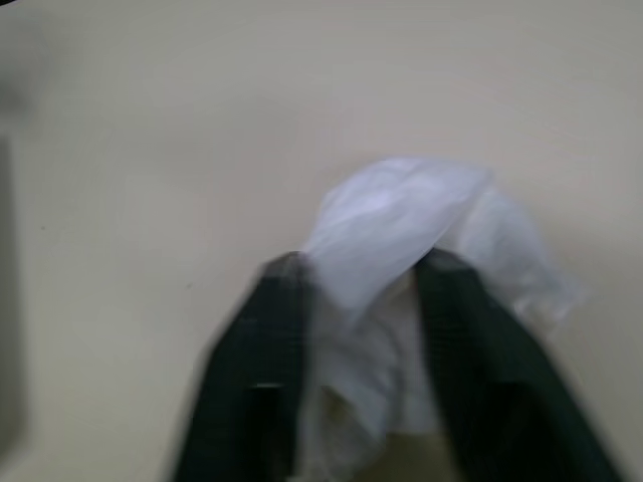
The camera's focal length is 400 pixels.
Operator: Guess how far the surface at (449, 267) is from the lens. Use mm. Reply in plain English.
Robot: I'd say 77 millimetres.
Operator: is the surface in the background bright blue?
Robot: no, the surface is a pale beige or off-white, not bright blue.
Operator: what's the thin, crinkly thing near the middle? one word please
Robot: tissue
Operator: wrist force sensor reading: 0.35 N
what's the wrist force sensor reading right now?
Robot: it's 0.35 N
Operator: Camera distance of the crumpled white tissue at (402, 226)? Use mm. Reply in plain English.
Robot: That's 92 millimetres.
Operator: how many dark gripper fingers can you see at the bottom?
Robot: there are two dark gripper fingers.
